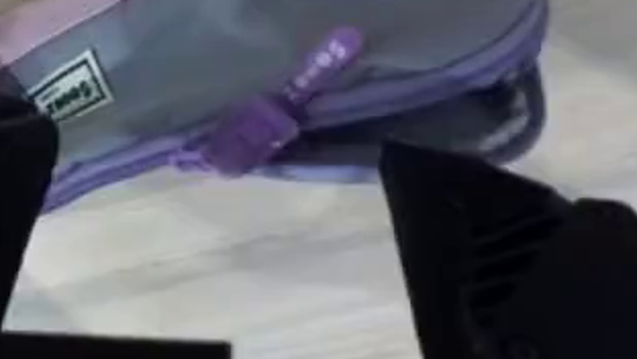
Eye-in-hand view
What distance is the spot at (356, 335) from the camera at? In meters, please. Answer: 0.454 m.
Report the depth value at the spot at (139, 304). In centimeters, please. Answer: 42.5 cm.
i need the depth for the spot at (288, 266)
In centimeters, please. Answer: 40.8 cm.
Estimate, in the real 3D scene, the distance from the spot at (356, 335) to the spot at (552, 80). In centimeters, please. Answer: 19.5 cm.
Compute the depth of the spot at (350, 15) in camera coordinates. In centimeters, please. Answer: 22.0 cm.
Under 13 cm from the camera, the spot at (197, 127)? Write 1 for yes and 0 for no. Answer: 0
